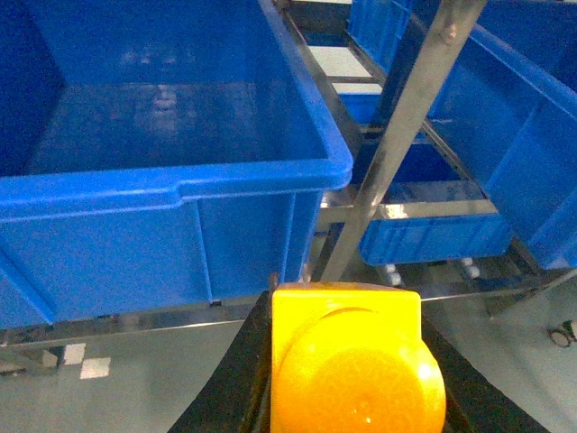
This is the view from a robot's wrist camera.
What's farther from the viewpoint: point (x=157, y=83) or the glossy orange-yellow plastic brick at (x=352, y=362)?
The farther one is point (x=157, y=83).
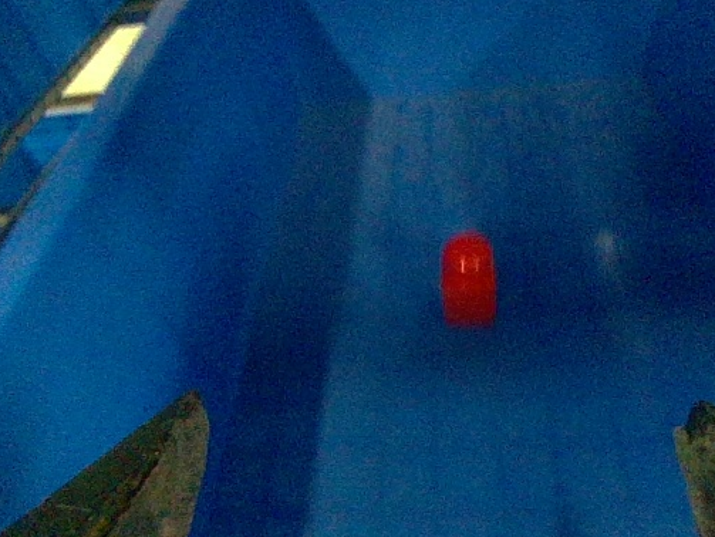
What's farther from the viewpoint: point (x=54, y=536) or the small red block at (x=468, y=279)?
The farther one is the small red block at (x=468, y=279).
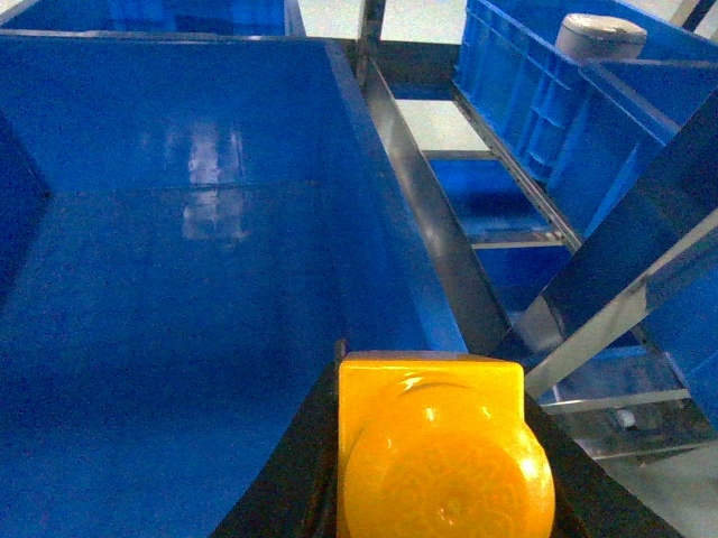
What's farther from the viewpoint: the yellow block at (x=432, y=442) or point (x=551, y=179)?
The farther one is point (x=551, y=179).
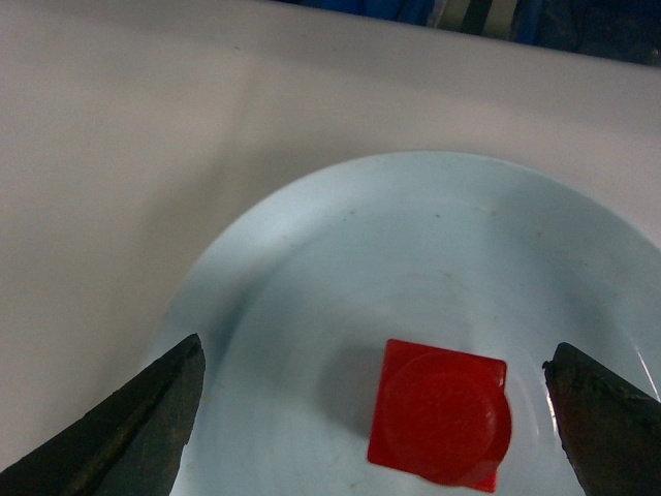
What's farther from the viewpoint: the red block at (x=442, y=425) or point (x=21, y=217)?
The farther one is point (x=21, y=217).
